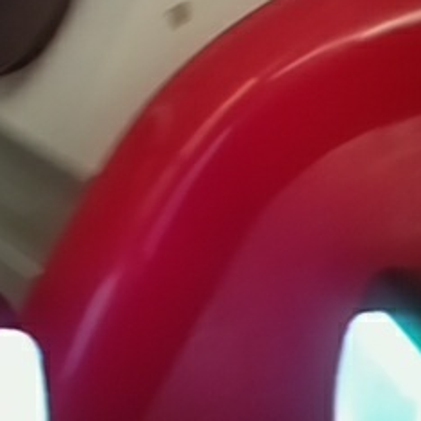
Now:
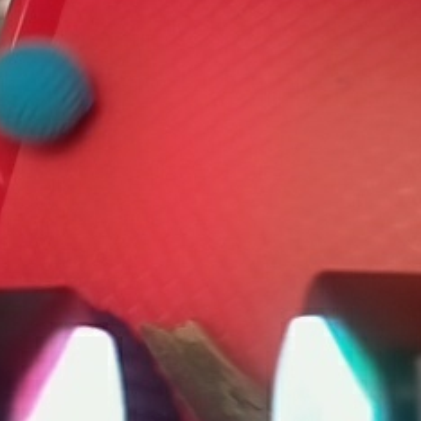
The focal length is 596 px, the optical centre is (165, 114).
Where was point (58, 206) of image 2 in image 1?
out of view
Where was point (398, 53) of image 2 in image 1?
out of view
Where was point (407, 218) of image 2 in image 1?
out of view
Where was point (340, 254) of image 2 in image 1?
out of view
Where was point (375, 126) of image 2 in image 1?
out of view
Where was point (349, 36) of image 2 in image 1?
out of view
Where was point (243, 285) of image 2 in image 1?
out of view
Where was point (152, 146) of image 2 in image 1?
out of view
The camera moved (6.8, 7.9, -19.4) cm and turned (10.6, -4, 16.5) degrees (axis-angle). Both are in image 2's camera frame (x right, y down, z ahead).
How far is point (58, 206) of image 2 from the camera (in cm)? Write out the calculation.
Match in image 1: out of view, so can't triangulate
Estimated depth: about 24.1 cm
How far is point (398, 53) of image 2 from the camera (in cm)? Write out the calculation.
Match in image 1: out of view, so can't triangulate
Estimated depth: about 20.8 cm
